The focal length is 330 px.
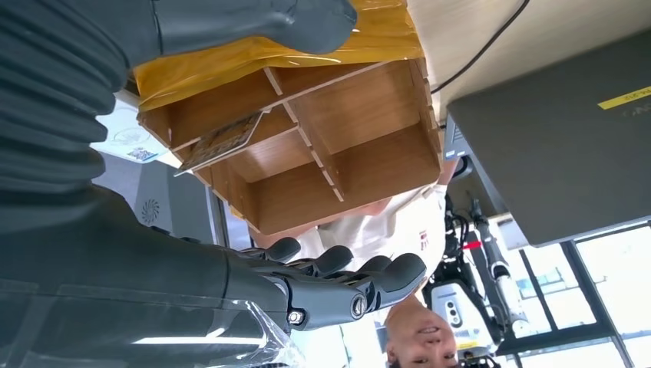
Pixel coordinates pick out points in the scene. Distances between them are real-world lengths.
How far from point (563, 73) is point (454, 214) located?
177.0 cm

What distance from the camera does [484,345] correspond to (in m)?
1.705

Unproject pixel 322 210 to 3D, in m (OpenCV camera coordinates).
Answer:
(-0.002, 0.023, 0.333)

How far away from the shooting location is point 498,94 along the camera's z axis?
0.438m

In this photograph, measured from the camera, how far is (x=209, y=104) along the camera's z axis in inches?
9.87

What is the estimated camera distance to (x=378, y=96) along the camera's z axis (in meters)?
0.294

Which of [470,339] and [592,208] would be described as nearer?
[592,208]

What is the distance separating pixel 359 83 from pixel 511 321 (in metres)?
1.902

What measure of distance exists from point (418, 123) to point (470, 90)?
179mm

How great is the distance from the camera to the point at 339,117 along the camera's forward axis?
0.307 metres

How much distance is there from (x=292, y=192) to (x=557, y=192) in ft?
0.853

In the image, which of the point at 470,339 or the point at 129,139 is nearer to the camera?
the point at 129,139

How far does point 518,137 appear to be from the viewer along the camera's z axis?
380 millimetres

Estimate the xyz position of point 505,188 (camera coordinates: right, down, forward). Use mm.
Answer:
(189, 0, 344)

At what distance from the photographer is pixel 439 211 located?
1.067m

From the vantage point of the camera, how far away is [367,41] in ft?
0.691
